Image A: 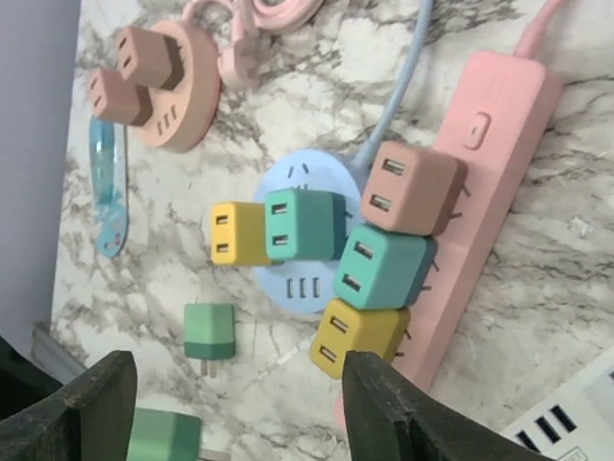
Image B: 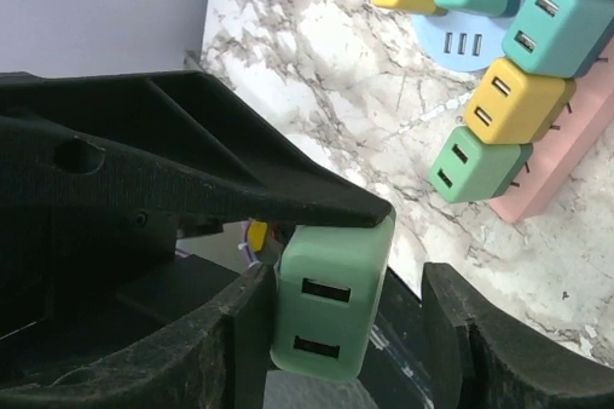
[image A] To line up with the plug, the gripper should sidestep right.
